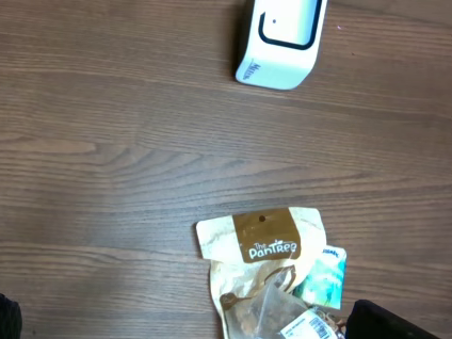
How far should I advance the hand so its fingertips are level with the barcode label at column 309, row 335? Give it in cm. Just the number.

19.4

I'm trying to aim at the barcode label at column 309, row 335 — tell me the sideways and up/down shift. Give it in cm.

right 14.0, down 22.6

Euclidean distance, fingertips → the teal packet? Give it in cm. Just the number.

37.0

